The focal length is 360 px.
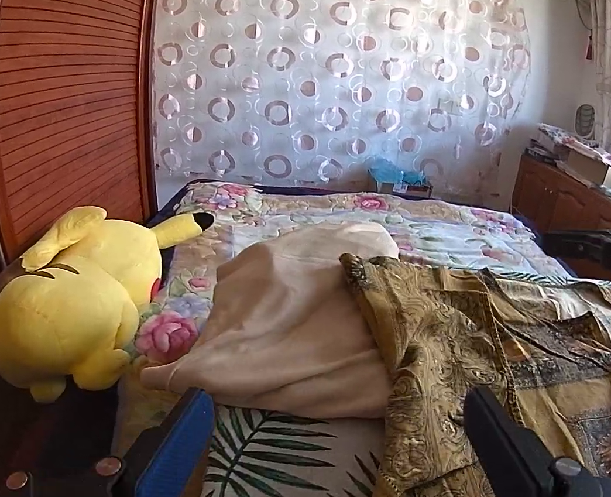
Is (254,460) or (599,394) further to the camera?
(599,394)

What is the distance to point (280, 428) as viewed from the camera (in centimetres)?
21.3

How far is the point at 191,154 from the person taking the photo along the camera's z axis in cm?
200.9

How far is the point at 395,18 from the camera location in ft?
5.61

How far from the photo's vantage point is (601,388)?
228mm

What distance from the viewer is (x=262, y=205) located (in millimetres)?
1317

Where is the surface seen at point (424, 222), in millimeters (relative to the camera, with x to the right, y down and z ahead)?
(444, -106, 1313)

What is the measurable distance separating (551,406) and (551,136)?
7.054 feet

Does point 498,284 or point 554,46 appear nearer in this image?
point 498,284

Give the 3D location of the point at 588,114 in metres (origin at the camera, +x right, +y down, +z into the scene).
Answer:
(1.840, -0.995, 1.761)

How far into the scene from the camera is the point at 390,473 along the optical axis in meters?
0.16

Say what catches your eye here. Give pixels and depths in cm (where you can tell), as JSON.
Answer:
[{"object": "wooden panel", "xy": [53, 81]}, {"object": "low wooden cabinet", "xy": [574, 198], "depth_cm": 157.2}]

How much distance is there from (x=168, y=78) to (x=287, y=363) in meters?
2.05

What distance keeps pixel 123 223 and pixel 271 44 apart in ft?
5.16

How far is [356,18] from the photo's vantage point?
171.5cm

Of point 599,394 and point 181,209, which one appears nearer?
point 599,394

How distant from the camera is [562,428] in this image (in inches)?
7.73

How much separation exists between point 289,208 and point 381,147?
3.257 feet
